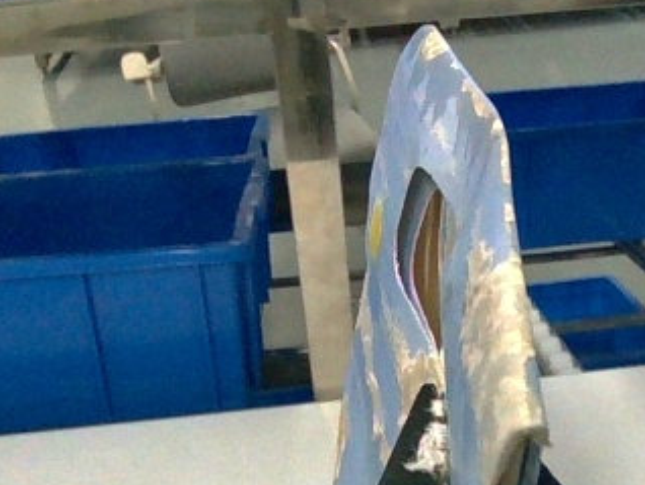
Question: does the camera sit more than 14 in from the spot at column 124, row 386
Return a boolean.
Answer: True

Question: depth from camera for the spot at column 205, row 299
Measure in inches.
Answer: 27.8 in

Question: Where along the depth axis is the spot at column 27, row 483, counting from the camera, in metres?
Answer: 0.630 m

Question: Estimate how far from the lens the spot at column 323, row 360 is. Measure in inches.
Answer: 25.6 in

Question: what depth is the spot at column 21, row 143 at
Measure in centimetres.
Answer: 131.4 cm

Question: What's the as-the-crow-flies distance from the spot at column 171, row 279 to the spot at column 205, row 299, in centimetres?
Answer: 3.4 cm

